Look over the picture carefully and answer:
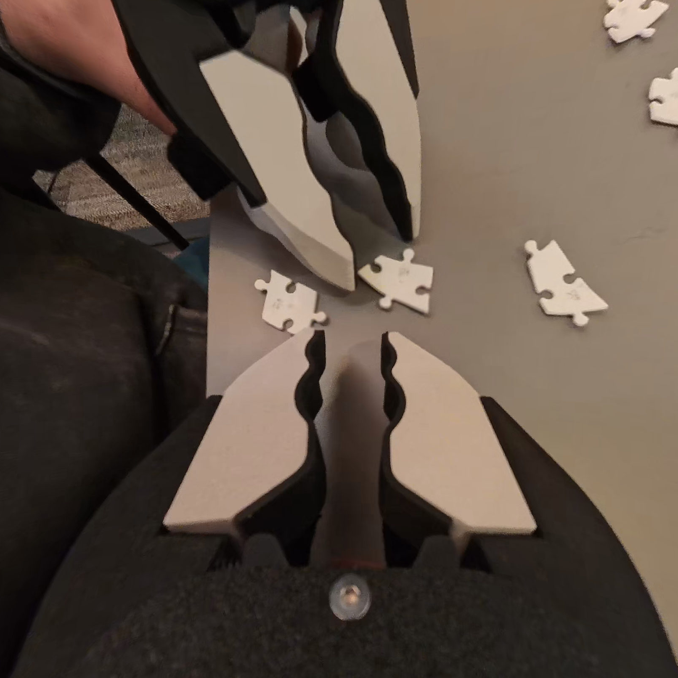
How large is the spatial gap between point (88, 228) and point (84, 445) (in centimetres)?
15.2

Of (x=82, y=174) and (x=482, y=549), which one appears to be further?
(x=82, y=174)

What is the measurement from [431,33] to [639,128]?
13.6 centimetres

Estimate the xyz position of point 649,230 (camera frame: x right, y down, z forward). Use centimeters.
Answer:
(15.1, -5.2, 16.2)

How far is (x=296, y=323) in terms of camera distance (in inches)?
6.74

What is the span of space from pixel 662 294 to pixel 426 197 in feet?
0.40

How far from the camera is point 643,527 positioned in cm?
12.2

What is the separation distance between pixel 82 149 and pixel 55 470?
171 mm

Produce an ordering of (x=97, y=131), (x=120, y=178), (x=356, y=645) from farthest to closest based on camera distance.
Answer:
(x=120, y=178) > (x=97, y=131) > (x=356, y=645)

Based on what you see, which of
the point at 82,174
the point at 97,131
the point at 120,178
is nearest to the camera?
the point at 97,131

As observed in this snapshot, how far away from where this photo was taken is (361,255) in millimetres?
180

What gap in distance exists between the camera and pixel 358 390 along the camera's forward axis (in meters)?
0.16

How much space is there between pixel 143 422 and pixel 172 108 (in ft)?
0.42

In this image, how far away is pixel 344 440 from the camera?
150 millimetres

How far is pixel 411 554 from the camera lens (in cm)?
13.1

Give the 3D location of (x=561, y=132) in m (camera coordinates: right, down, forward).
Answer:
(0.122, -0.112, 0.187)

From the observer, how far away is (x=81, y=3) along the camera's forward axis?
0.13 m

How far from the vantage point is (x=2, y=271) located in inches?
6.59

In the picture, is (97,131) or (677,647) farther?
(97,131)

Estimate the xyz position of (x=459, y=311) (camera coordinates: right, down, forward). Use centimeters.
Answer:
(5.9, -1.3, 16.3)

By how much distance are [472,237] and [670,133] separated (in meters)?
0.12

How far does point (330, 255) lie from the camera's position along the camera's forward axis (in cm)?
14.6

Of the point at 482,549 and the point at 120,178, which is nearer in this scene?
the point at 482,549
